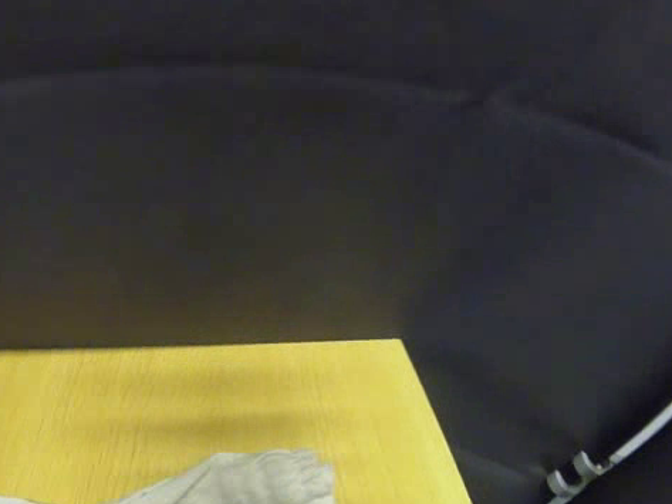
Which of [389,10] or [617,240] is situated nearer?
[389,10]

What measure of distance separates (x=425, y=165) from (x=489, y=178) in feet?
0.129

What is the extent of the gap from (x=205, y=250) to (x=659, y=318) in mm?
323

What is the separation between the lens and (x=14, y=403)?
23.5 cm

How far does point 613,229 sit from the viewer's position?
259 millimetres

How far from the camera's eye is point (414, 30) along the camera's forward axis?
169 mm

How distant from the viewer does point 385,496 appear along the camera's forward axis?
22.0cm

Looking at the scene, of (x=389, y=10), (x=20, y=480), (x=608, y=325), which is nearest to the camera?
(x=389, y=10)

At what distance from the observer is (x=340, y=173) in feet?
0.718

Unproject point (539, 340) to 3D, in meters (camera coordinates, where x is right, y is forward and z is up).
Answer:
(0.156, 0.316, -0.068)

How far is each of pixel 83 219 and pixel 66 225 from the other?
11 millimetres

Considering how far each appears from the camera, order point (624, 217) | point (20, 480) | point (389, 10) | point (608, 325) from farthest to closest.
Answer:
point (608, 325) → point (624, 217) → point (20, 480) → point (389, 10)

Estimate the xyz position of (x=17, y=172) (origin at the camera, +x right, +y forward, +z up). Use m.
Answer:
(-0.144, 0.174, 0.051)

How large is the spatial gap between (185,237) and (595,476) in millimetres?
422

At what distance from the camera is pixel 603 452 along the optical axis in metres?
0.338

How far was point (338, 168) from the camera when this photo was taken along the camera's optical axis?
21.6cm

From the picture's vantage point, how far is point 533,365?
32.9 cm

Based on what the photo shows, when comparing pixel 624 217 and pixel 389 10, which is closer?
pixel 389 10

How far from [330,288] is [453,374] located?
0.148 m

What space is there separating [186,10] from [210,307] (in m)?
0.200

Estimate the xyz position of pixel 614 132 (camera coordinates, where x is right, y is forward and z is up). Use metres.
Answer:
(0.157, 0.216, 0.085)

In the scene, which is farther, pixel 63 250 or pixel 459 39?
pixel 63 250

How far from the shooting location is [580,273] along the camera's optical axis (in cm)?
28.1
